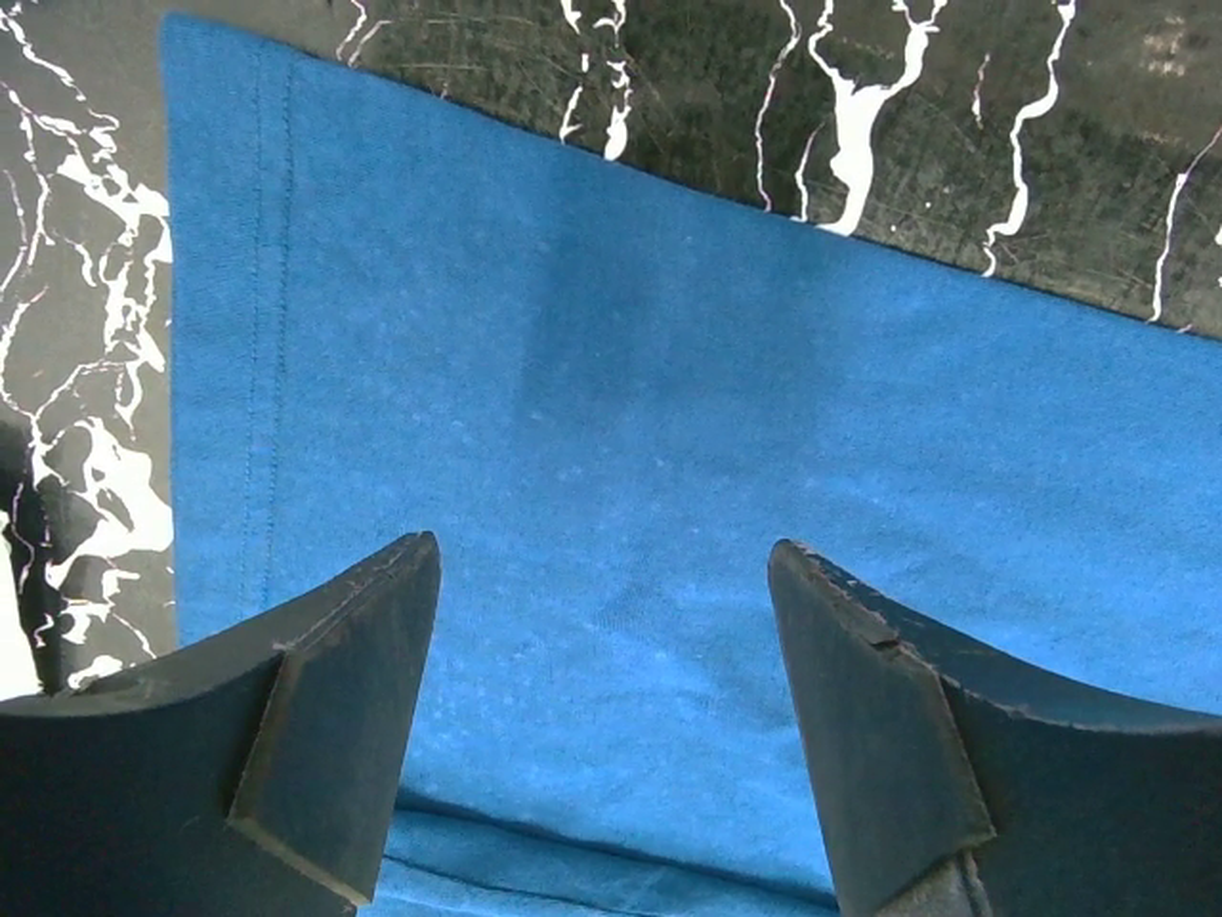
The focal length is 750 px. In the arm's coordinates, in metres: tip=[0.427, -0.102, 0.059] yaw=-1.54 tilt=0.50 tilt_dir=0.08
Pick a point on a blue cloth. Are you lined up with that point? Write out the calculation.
Blue cloth: at (455, 325)
Spot straight below the gripper: (611, 476)
Offset right in the image: about -0.038 m
Offset up in the image: about 0.038 m
Image right, in the arm's axes = (cos(yaw), sin(yaw)) = (cos(-1.54), sin(-1.54)) = (0.031, -1.000)
Image up, in the arm's axes = (-sin(yaw), cos(yaw)) = (1.000, 0.031)
Move = offset right * image right + offset up * image up = -0.038 * (0.031, -1.000) + 0.038 * (1.000, 0.031) = (0.037, 0.039) m
New position = tip + move = (0.427, -0.102) + (0.037, 0.039) = (0.464, -0.063) m
Length of the move = sqrt(0.037^2 + 0.039^2) = 0.054 m
Lined up (within 0.02 m)? 0.054 >= 0.02, so no
